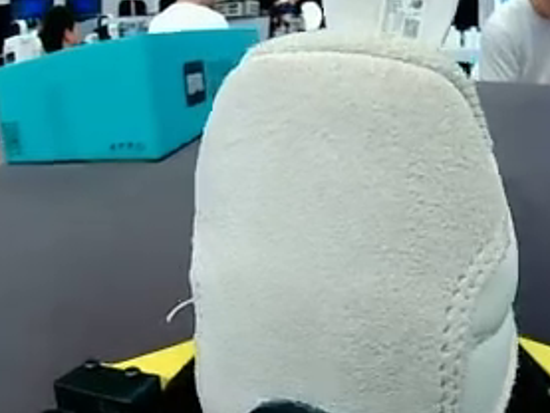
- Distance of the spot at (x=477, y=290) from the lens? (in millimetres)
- about 60 mm
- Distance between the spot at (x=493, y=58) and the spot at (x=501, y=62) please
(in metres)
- about 0.030 m
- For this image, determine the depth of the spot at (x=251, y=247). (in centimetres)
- about 6.8 cm
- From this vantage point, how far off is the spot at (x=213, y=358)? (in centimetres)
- about 7.2 cm
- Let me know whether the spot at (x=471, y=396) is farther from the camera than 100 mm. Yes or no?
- no
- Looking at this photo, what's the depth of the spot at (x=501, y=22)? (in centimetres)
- about 107.5 cm
